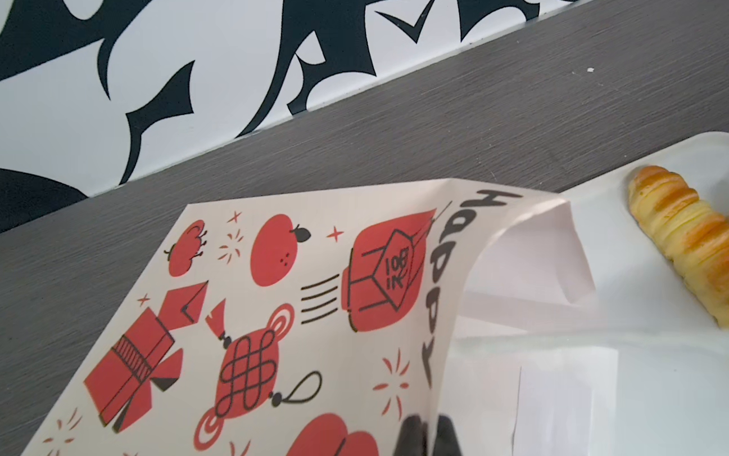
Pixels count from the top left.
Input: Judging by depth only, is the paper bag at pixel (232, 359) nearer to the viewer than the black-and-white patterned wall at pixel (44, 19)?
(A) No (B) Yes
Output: (B) Yes
